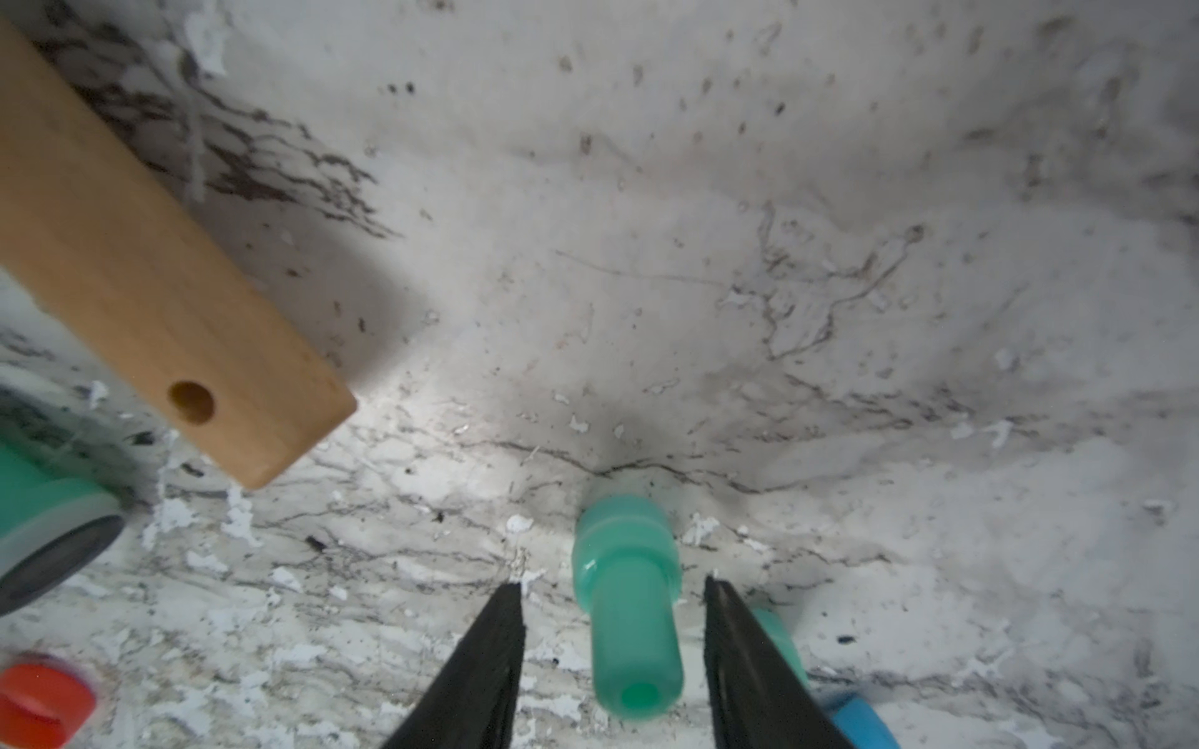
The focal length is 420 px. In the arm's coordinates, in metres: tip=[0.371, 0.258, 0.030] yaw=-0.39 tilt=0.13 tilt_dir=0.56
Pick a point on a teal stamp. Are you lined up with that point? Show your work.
Teal stamp: pixel (626, 616)
Spot straight below the gripper: (605, 611)
Offset right in the image ≈ 0.004 m
Offset up in the image ≈ 0.008 m
Image right, in the arm's axes = (cos(yaw), sin(yaw)) = (cos(-0.39), sin(-0.39)) = (0.925, -0.380)
Image up, in the arm's axes = (-sin(yaw), cos(yaw)) = (0.380, 0.925)
Move = offset right × image right + offset up × image up = 0.004 × (0.925, -0.380) + 0.008 × (0.380, 0.925) = (0.007, 0.006) m
Goal = tip + move = (0.371, 0.258) + (0.007, 0.006) = (0.378, 0.264) m
Length of the move = √(0.007² + 0.006²) = 0.009 m
Lined up (within 0.02 m)? 0.009 < 0.02, so yes
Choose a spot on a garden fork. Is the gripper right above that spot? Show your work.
Garden fork: pixel (163, 310)
Spot straight below the gripper: (605, 611)
Offset right in the image ≈ -0.067 m
Offset up in the image ≈ 0.066 m
Image right, in the arm's axes = (cos(yaw), sin(yaw)) = (cos(-0.39), sin(-0.39)) = (0.925, -0.380)
Image up, in the arm's axes = (-sin(yaw), cos(yaw)) = (0.380, 0.925)
Move = offset right × image right + offset up × image up = -0.067 × (0.925, -0.380) + 0.066 × (0.380, 0.925) = (-0.037, 0.087) m
Goal = tip + move = (0.371, 0.258) + (-0.037, 0.087) = (0.334, 0.345) m
Length of the move = √((-0.037)² + 0.087²) = 0.095 m
Lined up (within 0.02 m)? 0.095 ≥ 0.02, so no
